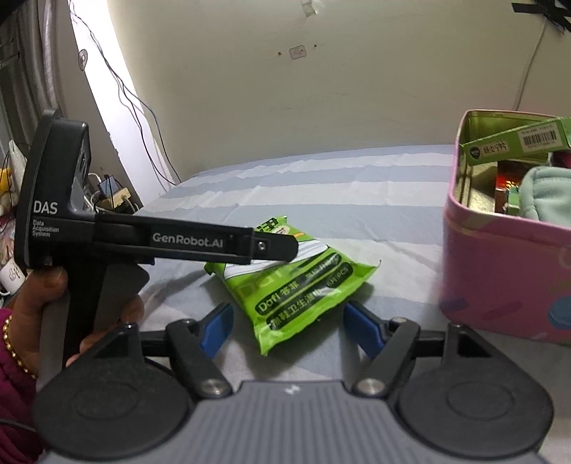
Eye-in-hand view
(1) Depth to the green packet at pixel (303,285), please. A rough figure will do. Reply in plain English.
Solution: 165 mm, roughly.
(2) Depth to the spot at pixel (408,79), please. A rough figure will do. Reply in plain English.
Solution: 341 mm, roughly.
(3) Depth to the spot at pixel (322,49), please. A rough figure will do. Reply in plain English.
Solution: 372 mm, roughly.
